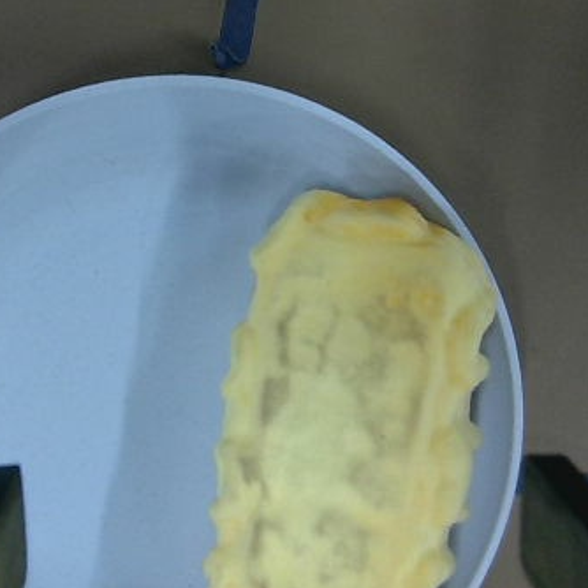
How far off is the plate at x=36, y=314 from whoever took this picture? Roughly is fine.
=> 10 inches
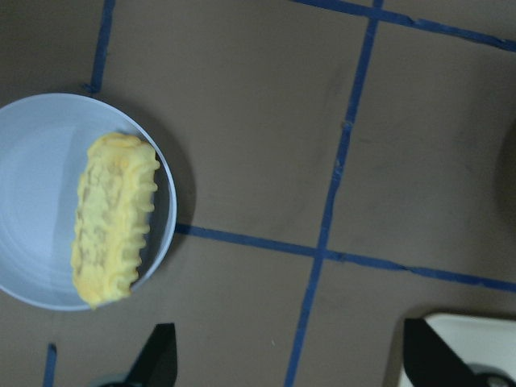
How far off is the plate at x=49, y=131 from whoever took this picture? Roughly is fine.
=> 14 inches
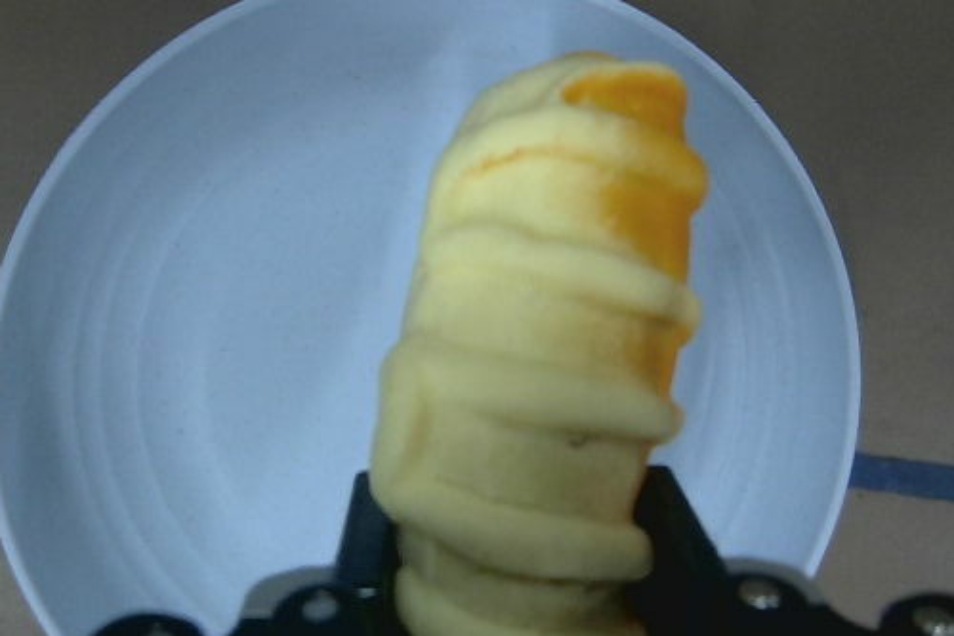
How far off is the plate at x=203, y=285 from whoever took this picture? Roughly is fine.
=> 9 inches
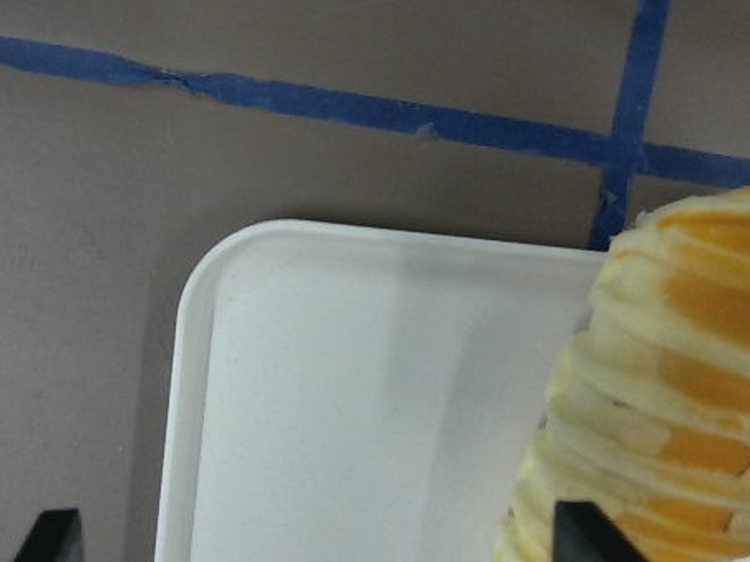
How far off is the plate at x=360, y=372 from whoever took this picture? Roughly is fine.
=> 10 inches
